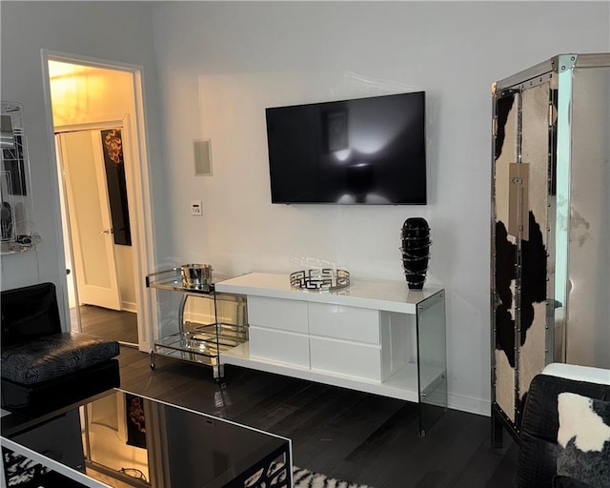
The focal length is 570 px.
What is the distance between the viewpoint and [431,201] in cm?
335

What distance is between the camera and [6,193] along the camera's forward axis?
3543 mm

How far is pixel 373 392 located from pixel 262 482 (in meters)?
1.16

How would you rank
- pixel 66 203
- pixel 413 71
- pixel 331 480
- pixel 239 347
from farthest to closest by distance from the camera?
1. pixel 66 203
2. pixel 239 347
3. pixel 413 71
4. pixel 331 480

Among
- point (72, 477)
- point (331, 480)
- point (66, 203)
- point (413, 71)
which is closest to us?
point (72, 477)

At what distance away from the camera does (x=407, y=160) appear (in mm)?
3326

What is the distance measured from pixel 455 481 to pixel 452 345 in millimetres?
932

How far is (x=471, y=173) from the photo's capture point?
3.20m

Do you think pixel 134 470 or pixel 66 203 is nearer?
pixel 134 470

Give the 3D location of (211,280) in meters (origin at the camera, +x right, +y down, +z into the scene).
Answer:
(-0.69, 0.27, 4.20)

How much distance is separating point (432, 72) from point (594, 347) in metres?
1.70

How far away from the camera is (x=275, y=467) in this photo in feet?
7.30

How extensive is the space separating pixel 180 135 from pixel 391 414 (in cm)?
261

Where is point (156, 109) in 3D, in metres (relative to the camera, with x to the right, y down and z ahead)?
(-1.18, -1.07, 4.54)

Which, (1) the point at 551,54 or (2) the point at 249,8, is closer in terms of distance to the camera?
(1) the point at 551,54

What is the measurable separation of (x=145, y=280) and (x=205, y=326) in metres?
0.61

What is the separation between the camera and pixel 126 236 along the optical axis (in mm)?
5469

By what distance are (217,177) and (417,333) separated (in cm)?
204

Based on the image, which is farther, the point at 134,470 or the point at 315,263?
the point at 315,263

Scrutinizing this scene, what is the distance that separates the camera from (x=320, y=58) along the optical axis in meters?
3.66

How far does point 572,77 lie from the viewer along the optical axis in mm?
2146

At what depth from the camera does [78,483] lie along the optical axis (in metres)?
2.42

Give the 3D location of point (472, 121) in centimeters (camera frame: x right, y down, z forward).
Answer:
(92, -68, 316)
